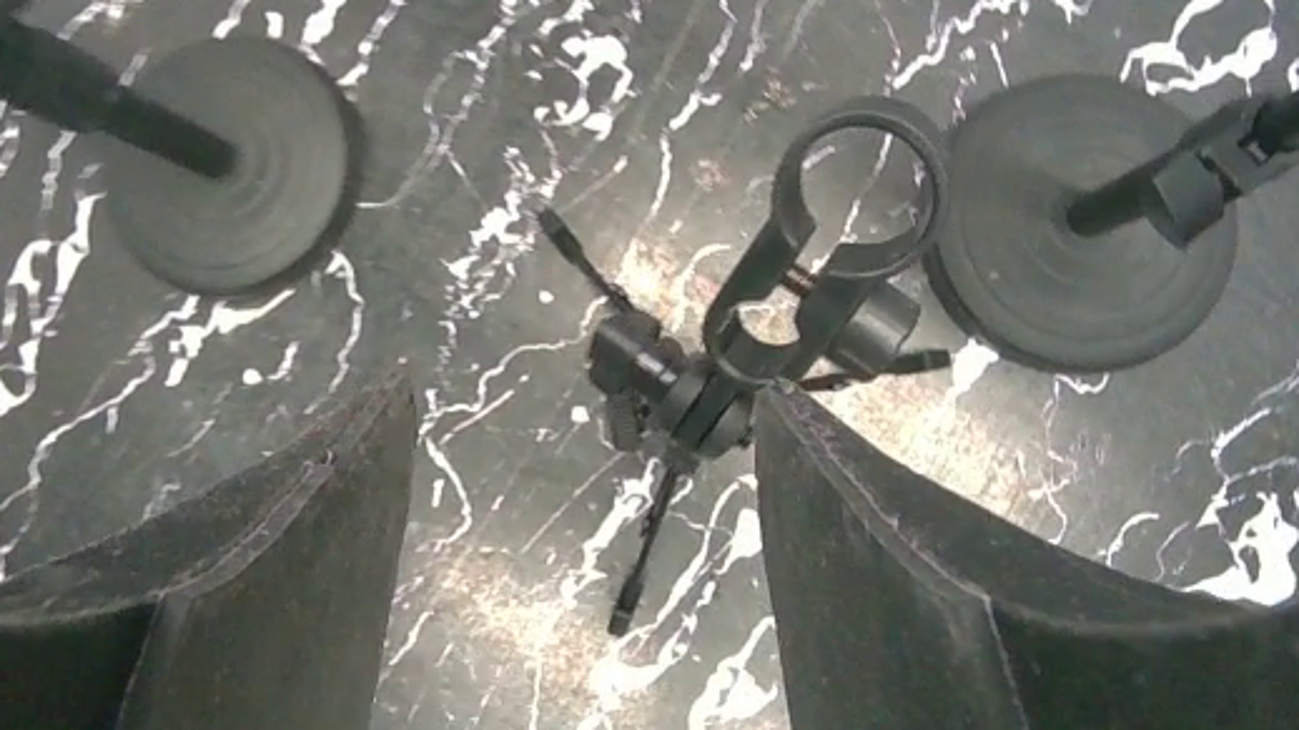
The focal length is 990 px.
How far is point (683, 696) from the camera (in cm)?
37.6
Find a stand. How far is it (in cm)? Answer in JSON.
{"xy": [1082, 257], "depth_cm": 36.0}
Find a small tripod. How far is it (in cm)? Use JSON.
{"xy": [693, 400], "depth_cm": 30.0}
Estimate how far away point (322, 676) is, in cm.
10.1
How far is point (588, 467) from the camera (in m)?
0.389
